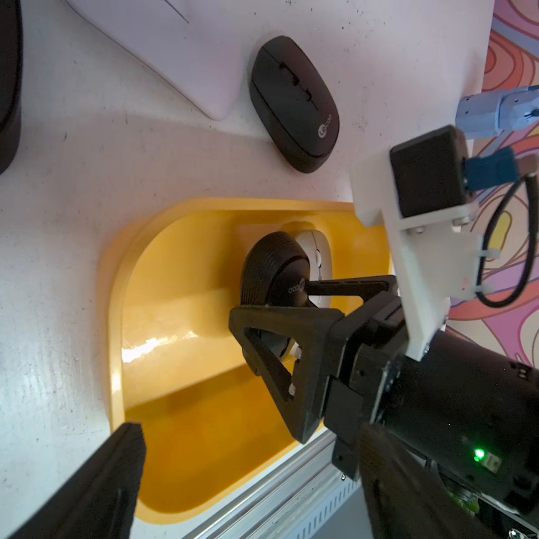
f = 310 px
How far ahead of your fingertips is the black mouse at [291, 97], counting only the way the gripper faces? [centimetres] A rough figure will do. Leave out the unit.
19

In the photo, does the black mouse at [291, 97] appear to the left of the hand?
no

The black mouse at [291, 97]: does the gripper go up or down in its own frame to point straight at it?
up

